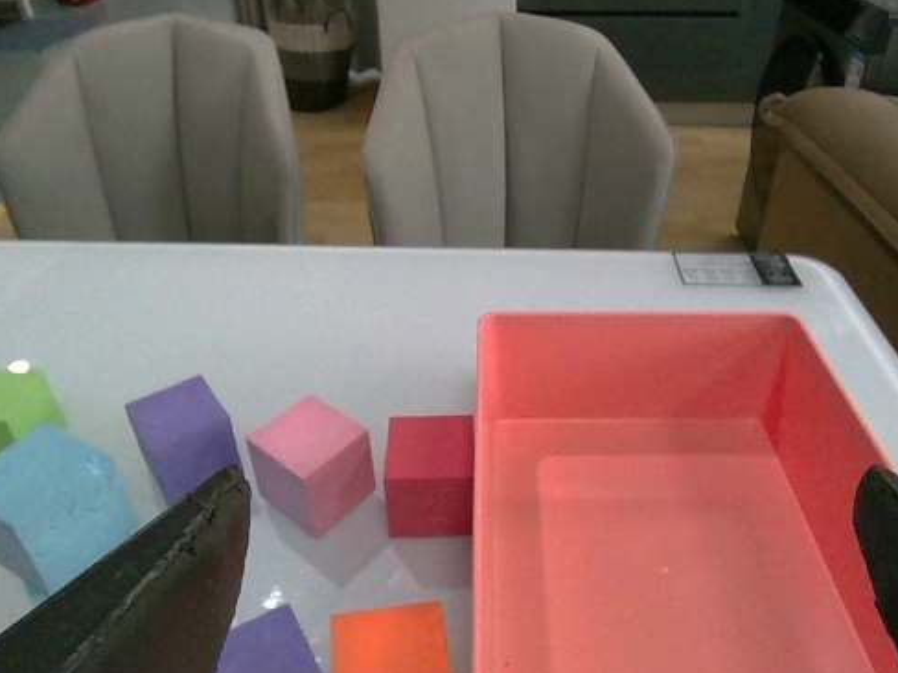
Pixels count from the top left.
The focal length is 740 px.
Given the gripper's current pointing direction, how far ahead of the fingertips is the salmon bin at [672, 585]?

10 inches from the fingertips.

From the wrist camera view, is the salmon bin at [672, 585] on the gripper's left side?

no

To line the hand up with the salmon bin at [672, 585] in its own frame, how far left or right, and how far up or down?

It's 4 inches to the right and 13 inches down in the gripper's frame.

